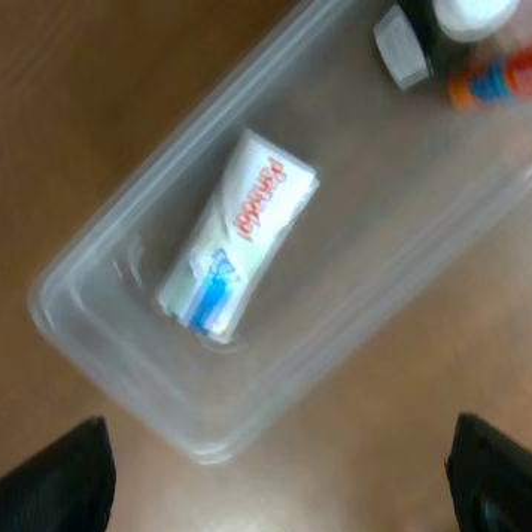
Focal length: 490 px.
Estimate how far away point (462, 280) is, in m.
0.350
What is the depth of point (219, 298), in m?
0.302
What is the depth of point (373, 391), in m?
0.366
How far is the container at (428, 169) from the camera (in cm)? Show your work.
True span ≈ 19.5 cm
Opposite edges: (207, 100), (407, 300)
Span in the image = √((407 - 207)² + (300 - 100)²) = 283 px
Depth = focal length × true span / span in the image = 490 × 19.5 / 283 = 33.8 cm
